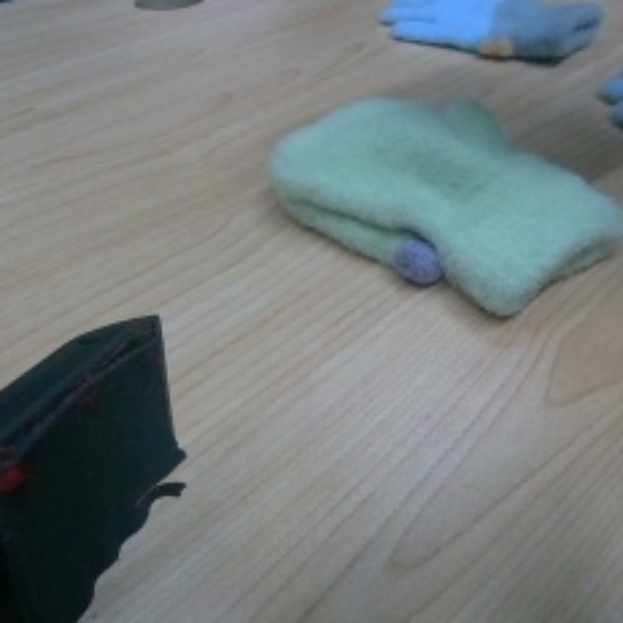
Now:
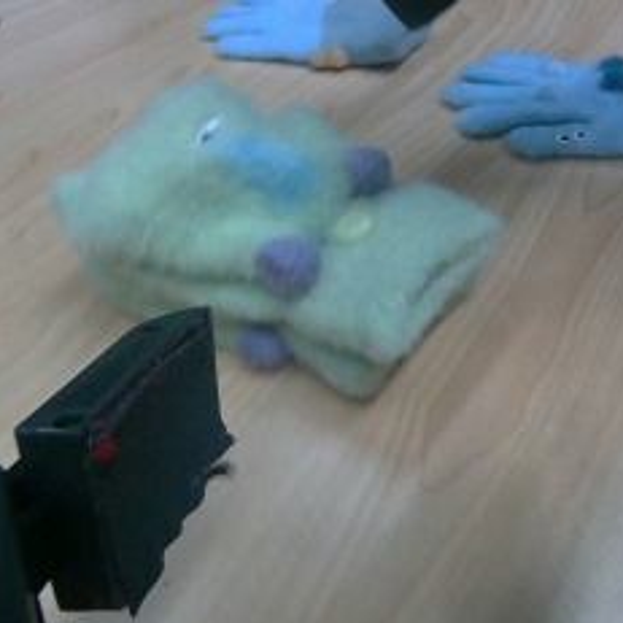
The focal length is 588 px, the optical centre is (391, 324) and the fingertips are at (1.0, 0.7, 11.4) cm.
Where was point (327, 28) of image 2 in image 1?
[496, 23]
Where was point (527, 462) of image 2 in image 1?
out of view
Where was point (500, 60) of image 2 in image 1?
out of view
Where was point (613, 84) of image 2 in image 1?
out of view
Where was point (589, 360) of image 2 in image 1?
out of view
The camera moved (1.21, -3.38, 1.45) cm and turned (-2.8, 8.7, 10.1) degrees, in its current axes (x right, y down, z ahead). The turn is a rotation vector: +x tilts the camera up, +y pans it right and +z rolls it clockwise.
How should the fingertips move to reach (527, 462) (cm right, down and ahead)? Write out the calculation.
Same point in image 1: out of view, so can't triangulate
Depth: about 14.9 cm
Right of the camera = (x - centre x) * depth / focal length = (527 - 391) * 14.9 / 588 = 3.4 cm
Down from the camera = (y - centre y) * depth / focal length = (462 - 324) * 14.9 / 588 = 3.5 cm
Offset = (right, down, depth) - fingertips = (3.4, 3.5, 14.9) - (1.0, 0.7, 11.4) = (2.4, 2.8, 3.5) cm
Between the fingers? no
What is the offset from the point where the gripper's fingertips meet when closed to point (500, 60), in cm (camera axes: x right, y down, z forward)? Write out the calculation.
Same point in image 1: out of view, so can't triangulate
Depth: about 28.3 cm
Right of the camera = (x - centre x) * depth / focal length = (500 - 391) * 28.3 / 588 = 5.2 cm
Down from the camera = (y - centre y) * depth / focal length = (60 - 324) * 28.3 / 588 = -12.7 cm
Offset = (right, down, depth) - fingertips = (5.2, -12.7, 28.3) - (1.0, 0.7, 11.4) = (4.2, -13.4, 16.9) cm
Between the fingers? no
